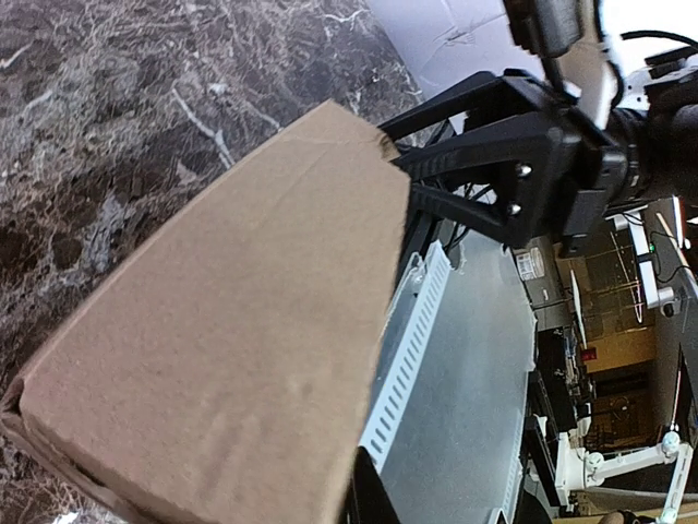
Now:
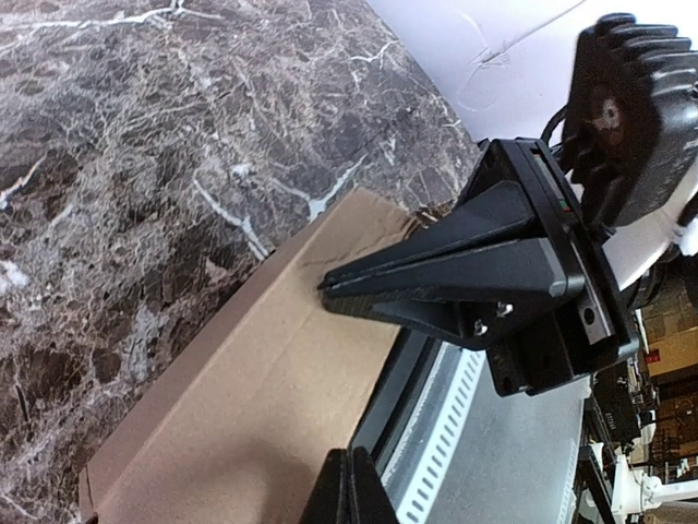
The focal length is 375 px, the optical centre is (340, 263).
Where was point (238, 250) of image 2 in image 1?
[209, 159]
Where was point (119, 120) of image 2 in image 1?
[107, 25]
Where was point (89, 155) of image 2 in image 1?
[74, 50]
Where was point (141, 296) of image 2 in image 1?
[110, 185]
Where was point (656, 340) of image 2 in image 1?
[593, 338]
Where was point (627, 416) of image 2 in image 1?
[564, 407]
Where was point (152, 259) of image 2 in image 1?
[125, 152]
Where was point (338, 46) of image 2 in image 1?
[314, 2]
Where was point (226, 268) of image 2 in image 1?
[196, 172]
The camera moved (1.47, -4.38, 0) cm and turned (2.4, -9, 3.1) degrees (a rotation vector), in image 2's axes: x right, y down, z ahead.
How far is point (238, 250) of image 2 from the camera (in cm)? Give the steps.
Match in image 1: (209, 159)
Lens distortion: too large to triangulate
Depth by eye ≈ 23.0 cm
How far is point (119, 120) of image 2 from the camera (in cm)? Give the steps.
Match in image 1: (107, 25)
Lens distortion: too large to triangulate
Depth by eye ≈ 19.7 cm
